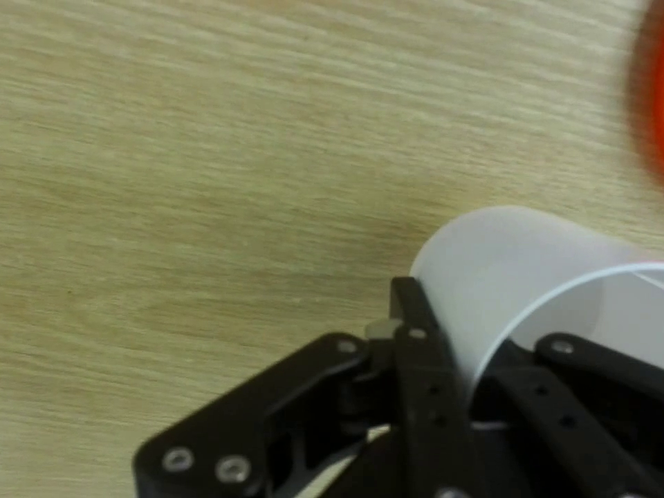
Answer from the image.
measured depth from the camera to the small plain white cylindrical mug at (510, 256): 13.4 centimeters
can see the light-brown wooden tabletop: Yes
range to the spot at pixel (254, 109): 18.2 centimeters
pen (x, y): Pen not found
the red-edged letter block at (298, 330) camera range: No red-edged letter block visible
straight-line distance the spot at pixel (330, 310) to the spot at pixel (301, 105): 8.9 centimeters
